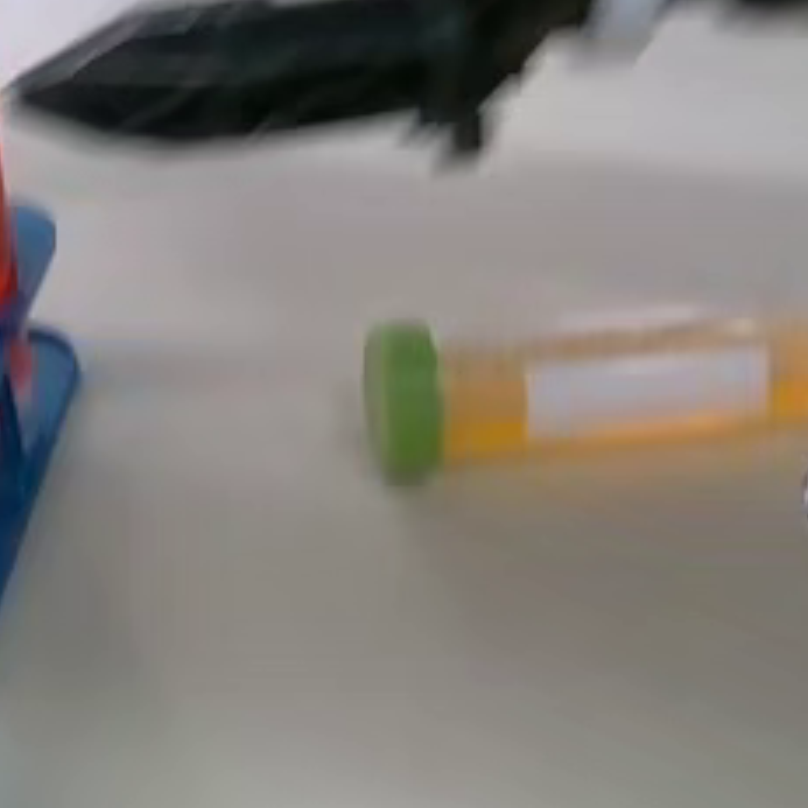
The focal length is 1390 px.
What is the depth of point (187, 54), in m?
0.24
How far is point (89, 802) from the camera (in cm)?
26.5
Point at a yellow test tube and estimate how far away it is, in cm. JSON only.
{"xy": [680, 376], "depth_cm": 31.6}
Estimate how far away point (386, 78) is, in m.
0.24
